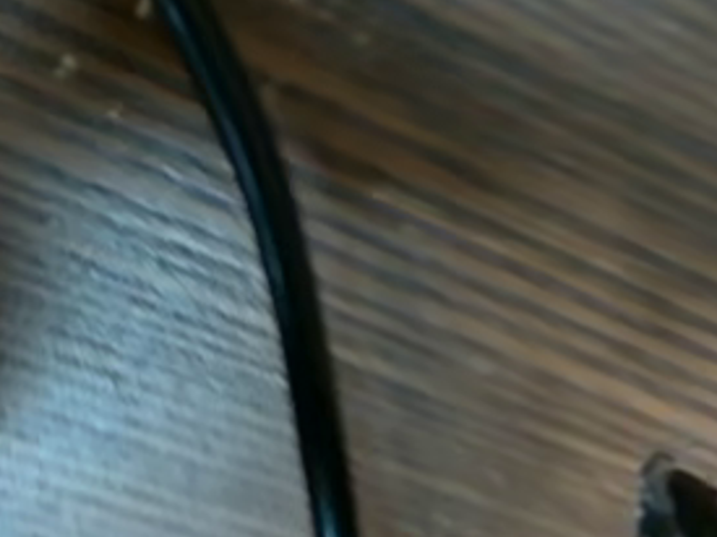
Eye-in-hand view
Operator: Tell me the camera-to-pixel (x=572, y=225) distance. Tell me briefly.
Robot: Depth: 10.2 cm.
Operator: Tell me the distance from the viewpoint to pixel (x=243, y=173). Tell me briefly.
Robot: Close to 9.0 cm.
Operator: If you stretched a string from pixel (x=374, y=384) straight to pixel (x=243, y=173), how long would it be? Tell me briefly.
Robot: My estimate is 3.5 cm.
